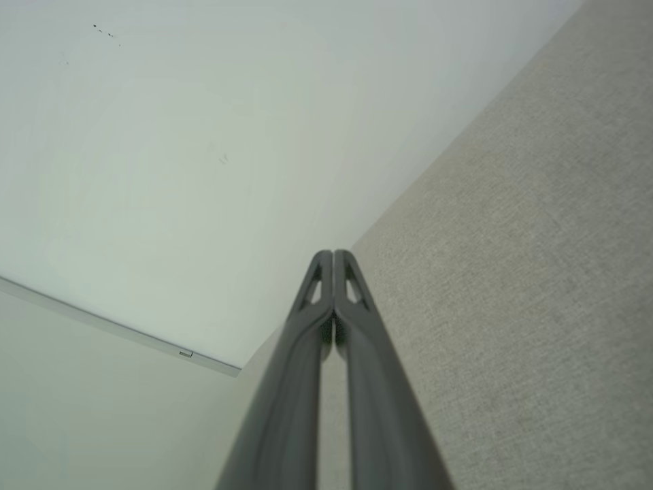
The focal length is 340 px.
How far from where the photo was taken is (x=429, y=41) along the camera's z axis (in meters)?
0.49

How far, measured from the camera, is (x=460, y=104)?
21.32 inches

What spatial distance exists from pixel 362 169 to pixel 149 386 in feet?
2.77

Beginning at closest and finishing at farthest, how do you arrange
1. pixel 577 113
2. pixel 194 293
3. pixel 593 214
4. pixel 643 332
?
pixel 643 332 < pixel 593 214 < pixel 577 113 < pixel 194 293

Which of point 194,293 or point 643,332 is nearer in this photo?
point 643,332

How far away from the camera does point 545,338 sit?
7.38 inches

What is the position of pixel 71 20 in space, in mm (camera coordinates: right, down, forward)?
(-413, -363, 513)

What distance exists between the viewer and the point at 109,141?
2.081ft

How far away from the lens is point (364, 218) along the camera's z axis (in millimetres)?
686

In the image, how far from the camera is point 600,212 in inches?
7.57

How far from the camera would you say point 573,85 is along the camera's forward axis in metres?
0.27

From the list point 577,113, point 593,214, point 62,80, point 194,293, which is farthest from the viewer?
point 194,293

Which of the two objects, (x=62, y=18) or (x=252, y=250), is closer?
(x=62, y=18)

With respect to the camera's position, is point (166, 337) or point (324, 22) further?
point (166, 337)

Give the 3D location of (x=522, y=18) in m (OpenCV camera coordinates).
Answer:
(0.284, -0.329, 0.464)

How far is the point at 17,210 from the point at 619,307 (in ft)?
3.46

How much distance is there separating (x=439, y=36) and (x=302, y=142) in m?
0.27

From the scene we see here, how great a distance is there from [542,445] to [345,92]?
1.732ft

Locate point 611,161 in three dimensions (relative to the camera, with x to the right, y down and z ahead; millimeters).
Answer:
(180, -53, 202)

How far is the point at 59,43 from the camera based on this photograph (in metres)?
0.54

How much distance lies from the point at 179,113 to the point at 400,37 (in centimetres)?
39.5

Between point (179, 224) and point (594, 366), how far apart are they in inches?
29.42

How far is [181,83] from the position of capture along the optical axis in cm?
56.0
